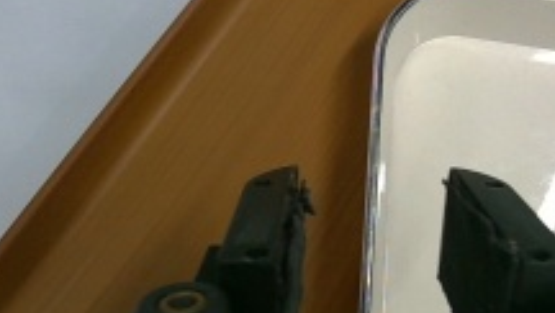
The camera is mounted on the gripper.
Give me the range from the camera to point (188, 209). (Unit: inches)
Around 6.2 inches
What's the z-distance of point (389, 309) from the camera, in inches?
Around 5.9 inches
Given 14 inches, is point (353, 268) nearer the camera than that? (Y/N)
Y
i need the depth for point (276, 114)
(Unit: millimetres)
Around 168 millimetres
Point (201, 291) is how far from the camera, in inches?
Around 3.0 inches
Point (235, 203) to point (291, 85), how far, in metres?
Around 0.041 metres
